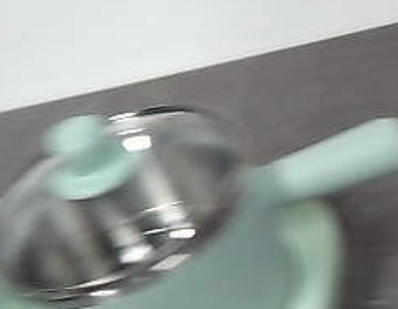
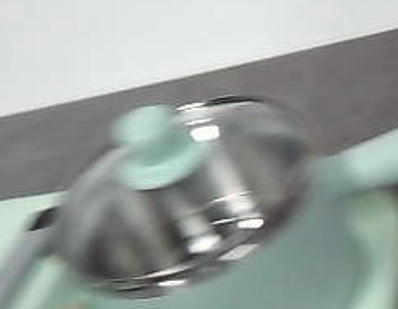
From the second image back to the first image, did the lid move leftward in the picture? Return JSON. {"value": "yes"}
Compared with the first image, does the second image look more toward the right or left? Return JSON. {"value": "left"}
